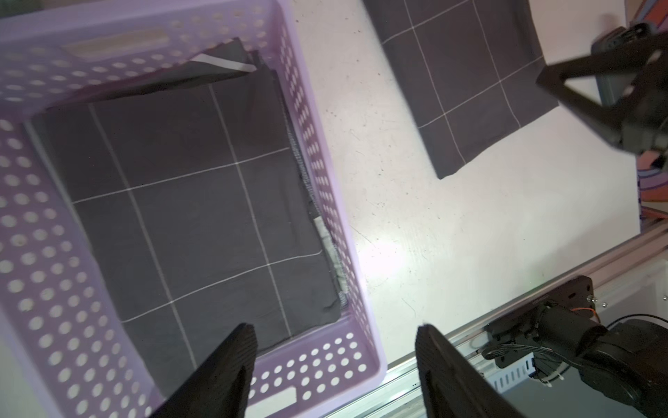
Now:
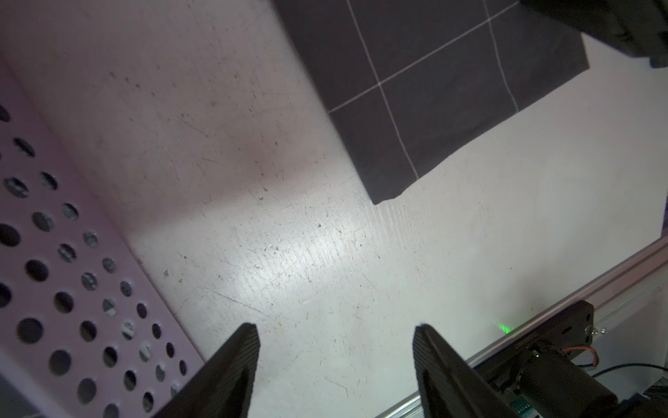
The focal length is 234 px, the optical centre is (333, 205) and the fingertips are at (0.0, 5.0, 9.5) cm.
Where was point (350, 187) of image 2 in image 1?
[425, 172]
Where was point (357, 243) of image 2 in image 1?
[426, 207]
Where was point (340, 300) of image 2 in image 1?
[414, 244]
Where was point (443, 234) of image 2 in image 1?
[478, 206]
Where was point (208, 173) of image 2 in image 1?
[357, 158]
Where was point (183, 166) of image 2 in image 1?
[347, 154]
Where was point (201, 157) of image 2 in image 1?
[355, 150]
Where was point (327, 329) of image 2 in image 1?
[405, 261]
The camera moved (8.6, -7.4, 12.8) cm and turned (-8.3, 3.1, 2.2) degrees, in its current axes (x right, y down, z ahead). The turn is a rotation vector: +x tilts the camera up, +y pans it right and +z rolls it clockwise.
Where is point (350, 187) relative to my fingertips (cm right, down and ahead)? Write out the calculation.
Same point in image 1: (425, 172)
Lens distortion: small
With the camera's turn undone = (425, 172) rotated by (8.3, -3.1, -2.2) degrees = (411, 134)
Parallax in x = 411 - 350 = 61 px
Pixels from centre = 411 - 333 = 78 px
Depth = (focal length * move right - pixels from centre * move ahead) / parallax = (234 * 8.6 - 78 * 12.8) / 61 = (2012.4 - 998.4) / 61 = 1014 / 61 = 16.6 cm
Right of the camera = (x - centre x) * depth / focal length = (350 - 333) * 16.6 / 234 = 1.2 cm
Down from the camera = (y - centre y) * depth / focal length = (187 - 205) * 16.6 / 234 = -1.3 cm
From the fingertips = (right, down, depth) - fingertips = (1.2, -1.3, 16.6) - (0.0, 5.0, 9.5) = (1.2, -6.3, 7.1) cm
Would the fingertips close on that exact spot? no
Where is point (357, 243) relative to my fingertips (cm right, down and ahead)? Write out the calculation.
Same point in image 1: (426, 207)
Lens distortion: small
With the camera's turn undone = (426, 207) rotated by (8.3, -3.1, -2.2) degrees = (412, 170)
Parallax in y = 170 - 243 = -73 px
Pixels from centre = 170 - 205 = -35 px
Depth = (focal length * move down - pixels from centre * move ahead) / parallax = (234 * (-7.4) - (-35) * 12.8) / (-73) = (-1731.6 - (-448)) / (-73) = -1283.6 / (-73) = 17.6 cm
Right of the camera: about 1.8 cm
Down from the camera: about 2.6 cm
From the fingertips = (right, down, depth) - fingertips = (1.8, 2.6, 17.6) - (0.0, 5.0, 9.5) = (1.8, -2.4, 8.1) cm
Would the fingertips close on that exact spot? no
